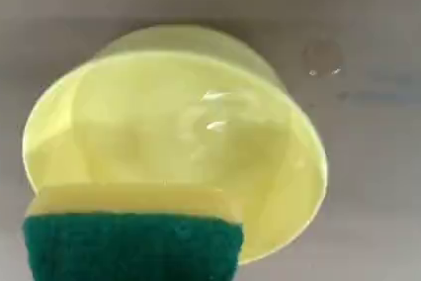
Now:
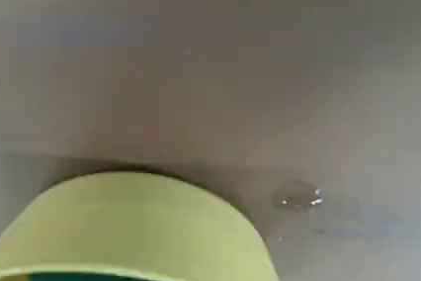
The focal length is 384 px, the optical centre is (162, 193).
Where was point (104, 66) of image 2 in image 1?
out of view
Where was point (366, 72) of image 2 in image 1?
out of view
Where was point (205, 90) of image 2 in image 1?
out of view
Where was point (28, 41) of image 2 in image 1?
out of view
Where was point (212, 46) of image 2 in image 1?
out of view
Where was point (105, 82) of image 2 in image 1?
out of view
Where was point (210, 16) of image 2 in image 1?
out of view
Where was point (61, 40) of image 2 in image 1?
out of view
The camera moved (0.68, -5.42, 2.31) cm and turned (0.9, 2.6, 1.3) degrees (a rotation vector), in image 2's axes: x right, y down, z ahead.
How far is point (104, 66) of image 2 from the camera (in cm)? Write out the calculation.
In image 1: out of view, so can't triangulate
Depth ≈ 10.0 cm
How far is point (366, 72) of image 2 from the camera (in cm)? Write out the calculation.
In image 1: out of view, so can't triangulate
Depth ≈ 9.5 cm
